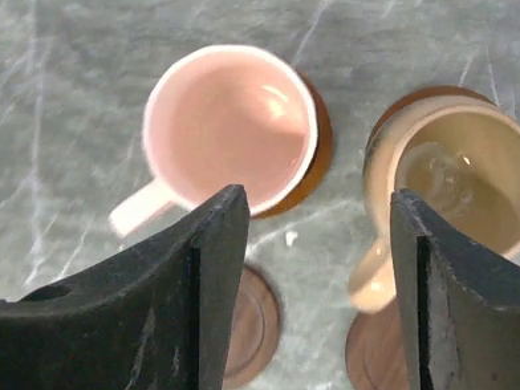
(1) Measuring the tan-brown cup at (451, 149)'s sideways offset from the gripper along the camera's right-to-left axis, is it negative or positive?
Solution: negative
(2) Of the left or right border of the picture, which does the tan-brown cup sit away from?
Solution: left
